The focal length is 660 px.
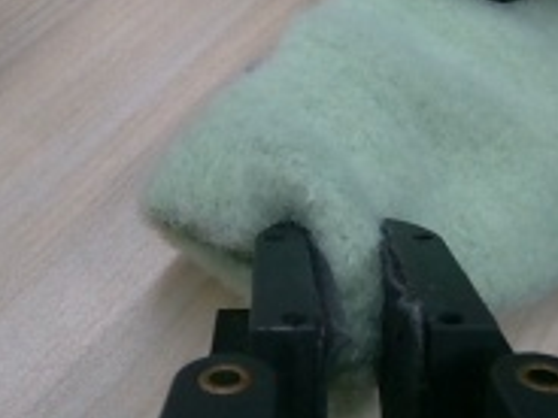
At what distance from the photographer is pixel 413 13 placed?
12.3cm

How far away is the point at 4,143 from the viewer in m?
0.128

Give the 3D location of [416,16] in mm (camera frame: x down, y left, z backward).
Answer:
(-36, -26, -123)

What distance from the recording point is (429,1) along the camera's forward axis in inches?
4.91

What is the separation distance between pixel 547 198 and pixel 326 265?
0.046 meters

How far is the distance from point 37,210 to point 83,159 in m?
0.014

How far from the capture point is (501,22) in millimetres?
130

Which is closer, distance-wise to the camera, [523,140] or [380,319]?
[380,319]

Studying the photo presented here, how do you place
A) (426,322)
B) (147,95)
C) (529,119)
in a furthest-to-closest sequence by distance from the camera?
(147,95) → (529,119) → (426,322)

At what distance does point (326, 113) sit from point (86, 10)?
76mm

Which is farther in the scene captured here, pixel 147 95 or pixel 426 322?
pixel 147 95

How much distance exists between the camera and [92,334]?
0.112 m

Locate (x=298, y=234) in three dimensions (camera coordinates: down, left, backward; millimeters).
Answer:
(4, -3, -89)

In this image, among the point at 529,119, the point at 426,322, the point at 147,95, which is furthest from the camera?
the point at 147,95

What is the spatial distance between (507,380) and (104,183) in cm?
8.7

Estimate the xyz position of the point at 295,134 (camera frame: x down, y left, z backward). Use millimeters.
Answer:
(-11, -2, -95)

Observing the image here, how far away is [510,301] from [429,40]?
49 millimetres

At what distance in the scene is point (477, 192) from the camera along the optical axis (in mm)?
105

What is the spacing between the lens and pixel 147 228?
124 millimetres

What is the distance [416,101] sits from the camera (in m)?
0.108

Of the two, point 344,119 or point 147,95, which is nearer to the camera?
point 344,119

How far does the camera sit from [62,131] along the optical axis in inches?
5.18
